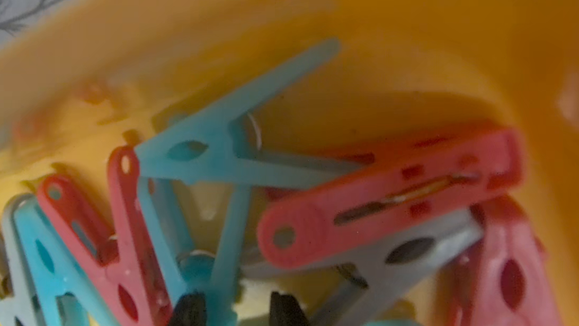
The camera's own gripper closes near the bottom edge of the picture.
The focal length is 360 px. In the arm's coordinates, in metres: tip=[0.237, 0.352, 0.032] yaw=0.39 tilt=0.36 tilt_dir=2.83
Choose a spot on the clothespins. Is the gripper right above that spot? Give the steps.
Clothespins: at (228, 238)
Going straight down, the gripper lands at: (248, 292)
Error right in the picture ≈ -0.004 m
Error up in the picture ≈ 0.019 m
Picture right, in the arm's axes = (cos(yaw), sin(yaw)) = (cos(0.39), sin(0.39)) = (0.925, 0.380)
Picture up, in the arm's axes = (-sin(yaw), cos(yaw)) = (-0.380, 0.925)
Move = error right * picture right + error up * picture up = -0.004 * (0.925, 0.380) + 0.019 * (-0.380, 0.925) = (-0.011, 0.016) m
Target = tip + move = (0.237, 0.352) + (-0.011, 0.016) = (0.226, 0.368) m
Distance to move = sqrt((-0.011)^2 + 0.016^2) = 0.019 m
Lined up (within 0.02 m)? 0.019 < 0.02, so yes
